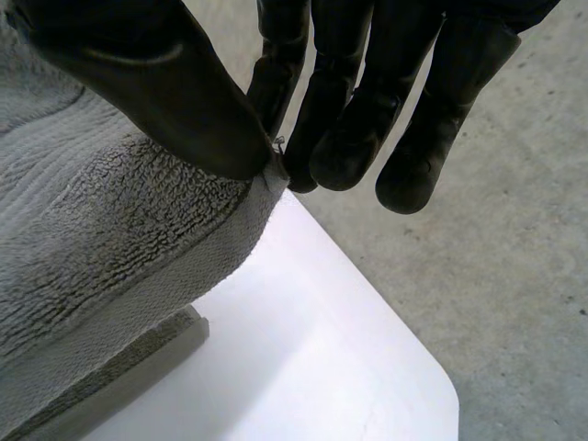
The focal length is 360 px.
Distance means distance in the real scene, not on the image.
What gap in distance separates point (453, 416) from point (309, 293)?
0.275m

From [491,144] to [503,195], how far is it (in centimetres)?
7.3

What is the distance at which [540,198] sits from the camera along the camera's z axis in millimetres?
488

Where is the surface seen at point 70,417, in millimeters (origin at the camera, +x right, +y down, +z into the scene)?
(-126, 114, 205)

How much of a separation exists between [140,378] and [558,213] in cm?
53.1

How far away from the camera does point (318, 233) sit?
1.956 feet

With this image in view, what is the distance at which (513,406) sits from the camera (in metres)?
0.542

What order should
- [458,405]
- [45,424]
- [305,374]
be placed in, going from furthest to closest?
[458,405] → [305,374] → [45,424]

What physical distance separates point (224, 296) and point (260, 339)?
2.13 inches

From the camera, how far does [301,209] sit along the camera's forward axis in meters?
0.626

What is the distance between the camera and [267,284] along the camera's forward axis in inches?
16.44

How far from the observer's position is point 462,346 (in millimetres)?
561

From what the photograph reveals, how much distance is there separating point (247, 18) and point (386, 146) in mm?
336

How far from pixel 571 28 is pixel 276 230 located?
457 millimetres

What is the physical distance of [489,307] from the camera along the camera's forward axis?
536 mm

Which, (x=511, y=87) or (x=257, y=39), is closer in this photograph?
(x=511, y=87)

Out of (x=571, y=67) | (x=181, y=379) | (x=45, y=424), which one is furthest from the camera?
(x=571, y=67)

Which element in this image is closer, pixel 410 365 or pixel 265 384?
pixel 265 384

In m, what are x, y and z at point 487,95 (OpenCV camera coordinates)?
(0.271, -0.169, 0.496)

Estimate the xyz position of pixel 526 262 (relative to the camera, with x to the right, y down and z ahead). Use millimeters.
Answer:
(333, 63, 506)

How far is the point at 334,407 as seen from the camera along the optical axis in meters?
0.343

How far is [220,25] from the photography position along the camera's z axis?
660mm
